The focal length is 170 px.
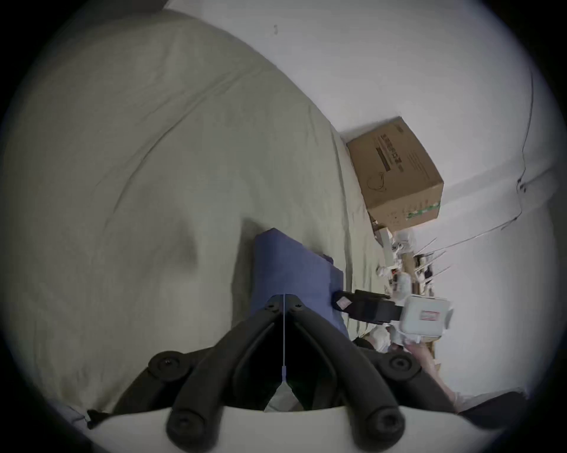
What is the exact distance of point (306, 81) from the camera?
70.0 cm

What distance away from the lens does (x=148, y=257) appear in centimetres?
12.9

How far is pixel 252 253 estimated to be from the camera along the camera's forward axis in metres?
0.23

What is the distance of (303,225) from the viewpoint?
343 millimetres

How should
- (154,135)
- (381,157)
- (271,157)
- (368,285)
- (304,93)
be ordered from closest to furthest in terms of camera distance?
1. (154,135)
2. (271,157)
3. (368,285)
4. (304,93)
5. (381,157)

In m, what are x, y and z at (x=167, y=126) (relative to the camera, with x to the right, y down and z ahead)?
(-0.164, -0.142, 0.173)

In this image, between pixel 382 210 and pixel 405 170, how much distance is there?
0.27m

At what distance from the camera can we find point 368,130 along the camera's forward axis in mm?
977

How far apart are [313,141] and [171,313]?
2.068 feet

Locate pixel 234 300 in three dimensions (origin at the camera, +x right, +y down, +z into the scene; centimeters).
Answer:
(-5.9, 8.9, 18.7)

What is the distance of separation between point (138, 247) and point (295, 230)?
0.835 feet

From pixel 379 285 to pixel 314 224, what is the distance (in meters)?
0.61

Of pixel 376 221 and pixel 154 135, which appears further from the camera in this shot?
pixel 376 221

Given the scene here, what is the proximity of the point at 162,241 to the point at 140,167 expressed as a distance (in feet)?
0.30

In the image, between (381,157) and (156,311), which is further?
(381,157)

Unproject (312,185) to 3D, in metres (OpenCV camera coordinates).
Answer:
(0.077, -0.112, 0.432)

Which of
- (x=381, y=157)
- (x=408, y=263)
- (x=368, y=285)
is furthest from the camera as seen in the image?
(x=408, y=263)

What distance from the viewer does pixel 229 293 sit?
0.18 m

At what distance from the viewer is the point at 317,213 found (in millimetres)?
406

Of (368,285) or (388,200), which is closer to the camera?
(368,285)

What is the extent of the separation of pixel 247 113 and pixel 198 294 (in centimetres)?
36.5

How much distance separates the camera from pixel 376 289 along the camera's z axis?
2.166ft

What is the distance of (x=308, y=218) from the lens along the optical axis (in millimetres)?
365
